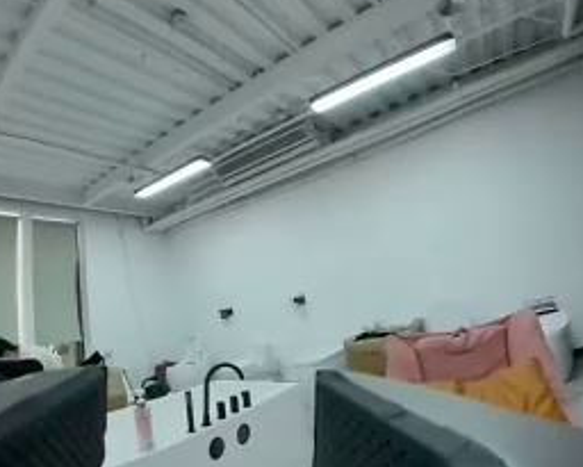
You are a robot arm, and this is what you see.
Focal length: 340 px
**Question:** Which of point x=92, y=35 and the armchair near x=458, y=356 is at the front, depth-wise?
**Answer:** Going with the armchair near x=458, y=356.

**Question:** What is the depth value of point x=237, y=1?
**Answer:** I'd say 187.5 cm.

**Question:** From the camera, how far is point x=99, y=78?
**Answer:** Looks like 217.6 cm.

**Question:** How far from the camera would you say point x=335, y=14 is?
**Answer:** I'd estimate 223.0 cm.

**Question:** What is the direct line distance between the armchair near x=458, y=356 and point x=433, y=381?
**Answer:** It comes to 14.2 cm.

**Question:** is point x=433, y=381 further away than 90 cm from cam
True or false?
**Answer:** True.

